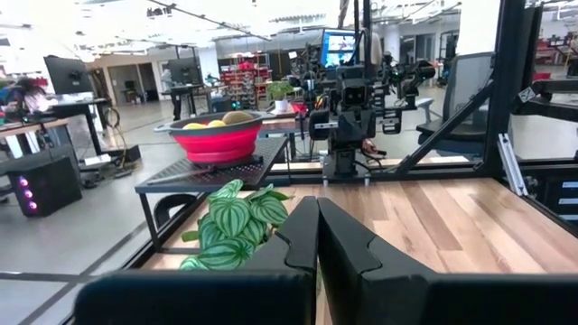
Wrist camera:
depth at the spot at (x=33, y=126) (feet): 9.4
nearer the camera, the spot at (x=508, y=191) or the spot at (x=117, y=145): spot at (x=508, y=191)
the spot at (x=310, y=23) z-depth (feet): 14.3
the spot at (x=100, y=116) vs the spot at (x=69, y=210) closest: spot at (x=69, y=210)
